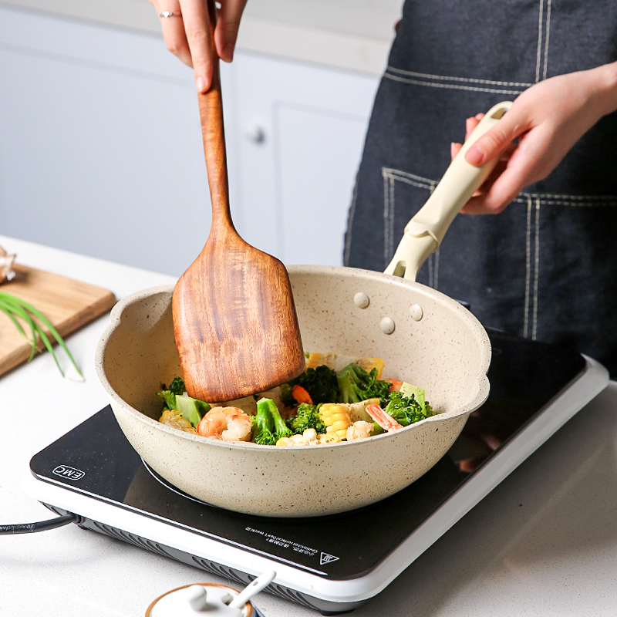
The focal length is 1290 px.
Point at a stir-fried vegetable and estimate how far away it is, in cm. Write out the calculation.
Position in the image: (309, 419)
Opposite edges: (161, 419), (427, 402)
Apparent size = sqrt((427 - 161)^2 + (419 - 402)^2) = 267 px
Physical size ≈ 19.2 cm
Distance = focal length * physical size / apparent size = 1290 * 19.2 / 267 = 92.8 cm
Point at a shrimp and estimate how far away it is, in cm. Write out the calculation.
Position in the image: (226, 424)
Opposite edges: (197, 424), (251, 426)
Apparent size = sqrt((251 - 197)^2 + (426 - 424)^2) = 54 px
Physical size ≈ 3.8 cm
Distance = focal length * physical size / apparent size = 1290 * 3.8 / 54 = 90.8 cm
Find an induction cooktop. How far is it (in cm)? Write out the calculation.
Position in the image: (321, 543)
Opposite edges: (34, 497), (608, 381)
Apparent size = sqrt((608 - 34)^2 + (497 - 381)^2) = 586 px
Physical size ≈ 39.9 cm
Distance = focal length * physical size / apparent size = 1290 * 39.9 / 586 = 87.8 cm
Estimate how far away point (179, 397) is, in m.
0.950
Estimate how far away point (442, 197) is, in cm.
106.3
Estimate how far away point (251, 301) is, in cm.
93.9
